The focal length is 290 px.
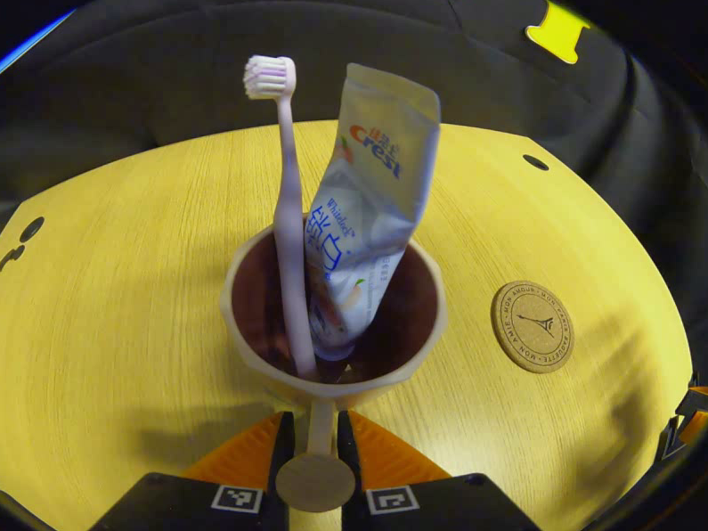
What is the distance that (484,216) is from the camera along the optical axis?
0.953 ft

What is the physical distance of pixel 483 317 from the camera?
21.1 cm

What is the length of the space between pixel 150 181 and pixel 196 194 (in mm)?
88

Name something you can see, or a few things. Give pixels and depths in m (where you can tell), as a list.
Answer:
- cup (256,307)
- coaster (532,325): 0.211 m

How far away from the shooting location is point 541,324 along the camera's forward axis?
21.3cm

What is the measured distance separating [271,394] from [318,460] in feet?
0.315

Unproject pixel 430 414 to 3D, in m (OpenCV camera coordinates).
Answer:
(0.054, 0.109, 0.160)

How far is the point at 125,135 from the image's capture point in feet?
0.885

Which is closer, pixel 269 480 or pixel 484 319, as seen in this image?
pixel 269 480

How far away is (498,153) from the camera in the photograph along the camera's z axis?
41.1cm

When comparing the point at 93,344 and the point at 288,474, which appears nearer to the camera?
the point at 288,474

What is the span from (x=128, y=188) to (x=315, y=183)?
23.7cm

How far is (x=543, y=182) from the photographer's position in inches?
15.12

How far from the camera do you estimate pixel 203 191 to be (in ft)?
0.867

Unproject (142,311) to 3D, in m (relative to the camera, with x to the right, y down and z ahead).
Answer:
(-0.164, 0.037, 0.176)

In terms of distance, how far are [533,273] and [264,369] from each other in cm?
27.2

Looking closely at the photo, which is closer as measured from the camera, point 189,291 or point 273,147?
point 189,291

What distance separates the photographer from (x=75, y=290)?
0.172 m
